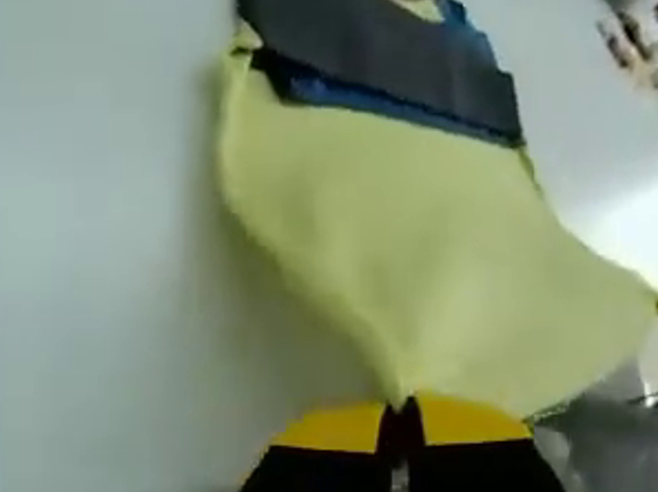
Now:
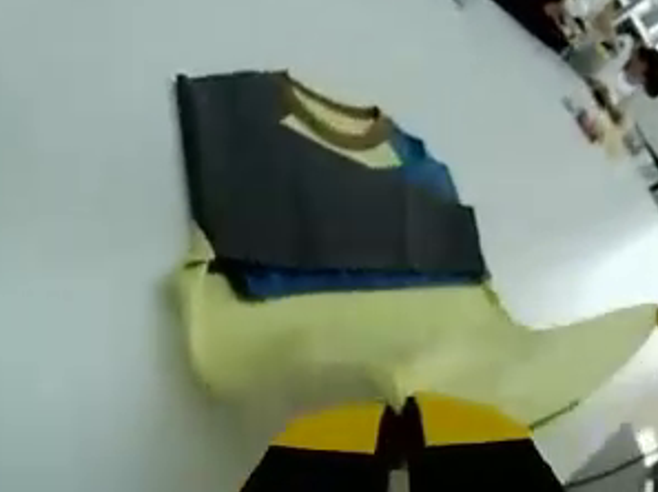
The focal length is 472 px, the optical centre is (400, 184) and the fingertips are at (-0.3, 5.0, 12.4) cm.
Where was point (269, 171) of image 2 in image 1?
out of view
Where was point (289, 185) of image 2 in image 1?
[337, 6]
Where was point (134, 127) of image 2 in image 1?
out of view
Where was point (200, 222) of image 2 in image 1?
[246, 18]
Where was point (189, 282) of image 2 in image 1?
[232, 71]
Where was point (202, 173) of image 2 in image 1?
out of view
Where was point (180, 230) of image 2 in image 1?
[224, 25]
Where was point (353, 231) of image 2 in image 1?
[397, 63]
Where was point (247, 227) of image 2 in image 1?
[294, 32]
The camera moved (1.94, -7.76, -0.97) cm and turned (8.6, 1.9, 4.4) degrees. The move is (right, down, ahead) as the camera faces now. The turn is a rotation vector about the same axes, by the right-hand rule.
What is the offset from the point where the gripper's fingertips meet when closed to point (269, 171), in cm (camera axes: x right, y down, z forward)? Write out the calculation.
In image 1: out of view, so can't triangulate
Estimated depth ≈ 35.4 cm
Right of the camera ≈ -10.1 cm
Down from the camera ≈ -1.0 cm
From the fingertips = (right, down, depth) − fingertips = (-10.1, -1.0, 35.4) − (-0.3, 5.0, 12.4) = (-9.8, -6.0, 23.0) cm
Would the fingertips close on that exact spot? no
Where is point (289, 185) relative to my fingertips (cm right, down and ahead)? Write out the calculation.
In image 1: (337, 6)
Lens distortion: too large to triangulate
Estimated depth ≈ 36.3 cm
Right of the camera ≈ -8.8 cm
Down from the camera ≈ 0.1 cm
From the fingertips = (right, down, depth) − fingertips = (-8.8, 0.1, 36.3) − (-0.3, 5.0, 12.4) = (-8.5, -4.9, 23.9) cm
Would the fingertips close on that exact spot? no
